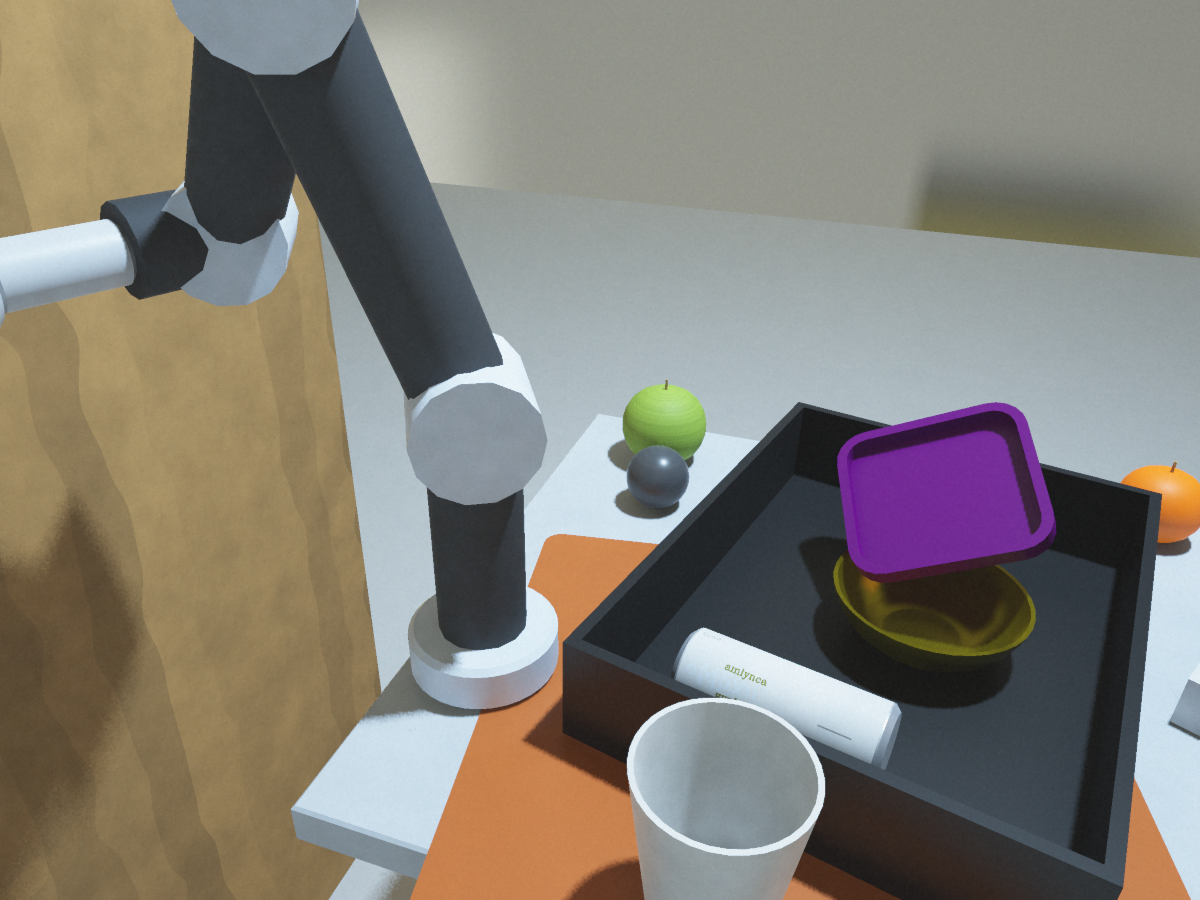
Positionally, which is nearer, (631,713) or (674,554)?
(631,713)

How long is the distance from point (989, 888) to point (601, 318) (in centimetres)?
307.7

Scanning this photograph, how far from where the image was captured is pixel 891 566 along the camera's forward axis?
0.630 m

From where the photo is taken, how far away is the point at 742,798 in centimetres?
46.2

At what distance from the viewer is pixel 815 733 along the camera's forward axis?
513 millimetres

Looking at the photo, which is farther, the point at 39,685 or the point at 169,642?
the point at 169,642

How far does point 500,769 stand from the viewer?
53.8 cm

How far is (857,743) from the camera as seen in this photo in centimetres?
50.2

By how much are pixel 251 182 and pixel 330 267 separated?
3628 millimetres

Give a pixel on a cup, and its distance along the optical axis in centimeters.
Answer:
[721,801], 46.8 centimeters

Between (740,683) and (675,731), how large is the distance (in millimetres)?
102

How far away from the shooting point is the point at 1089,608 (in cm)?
68.1

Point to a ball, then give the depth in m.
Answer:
(657, 476), 0.767 m

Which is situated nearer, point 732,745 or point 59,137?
point 732,745

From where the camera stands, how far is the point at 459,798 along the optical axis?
51.8 cm

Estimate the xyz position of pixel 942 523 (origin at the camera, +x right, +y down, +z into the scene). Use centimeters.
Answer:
(25.0, 5.4, 64.3)

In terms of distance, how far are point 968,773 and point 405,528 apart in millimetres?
1732

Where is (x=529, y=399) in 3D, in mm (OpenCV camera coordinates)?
(-39, -28, 491)

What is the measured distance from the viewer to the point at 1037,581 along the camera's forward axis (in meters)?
0.710
